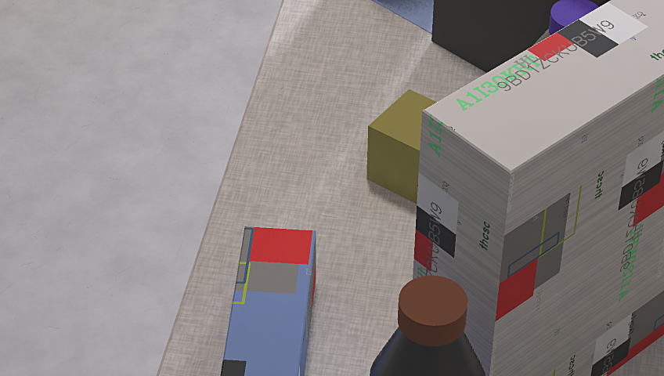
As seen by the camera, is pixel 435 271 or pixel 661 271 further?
pixel 661 271

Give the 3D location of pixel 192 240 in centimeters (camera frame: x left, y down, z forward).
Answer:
(17.7, 6.7, 220.2)

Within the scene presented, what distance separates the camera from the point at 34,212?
2.238 m

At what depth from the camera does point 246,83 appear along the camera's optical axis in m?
2.433

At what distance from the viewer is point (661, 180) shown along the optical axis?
2.821 ft

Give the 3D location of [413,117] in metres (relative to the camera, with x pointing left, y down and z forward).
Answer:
(-0.048, -0.042, 1.036)

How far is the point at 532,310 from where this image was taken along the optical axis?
83.8 centimetres

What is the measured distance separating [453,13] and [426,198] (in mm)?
337

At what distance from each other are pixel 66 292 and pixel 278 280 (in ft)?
4.039

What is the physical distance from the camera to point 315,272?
0.986 meters

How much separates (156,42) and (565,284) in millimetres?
1710

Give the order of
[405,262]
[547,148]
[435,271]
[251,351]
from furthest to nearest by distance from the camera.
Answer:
[405,262] → [251,351] → [435,271] → [547,148]

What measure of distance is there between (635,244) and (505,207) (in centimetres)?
13.5

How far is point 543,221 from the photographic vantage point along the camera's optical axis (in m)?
0.797

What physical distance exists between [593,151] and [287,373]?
20.6cm

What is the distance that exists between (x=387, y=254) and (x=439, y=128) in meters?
0.242

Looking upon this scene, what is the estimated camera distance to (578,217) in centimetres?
81.9

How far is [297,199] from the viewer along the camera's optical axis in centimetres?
104.6

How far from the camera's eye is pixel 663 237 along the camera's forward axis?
2.945 feet

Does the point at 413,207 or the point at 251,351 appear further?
the point at 413,207

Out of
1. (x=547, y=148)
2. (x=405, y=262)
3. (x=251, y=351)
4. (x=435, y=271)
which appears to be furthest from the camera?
(x=405, y=262)

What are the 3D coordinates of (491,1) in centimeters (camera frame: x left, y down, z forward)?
(-10.1, -11.8, 109.6)
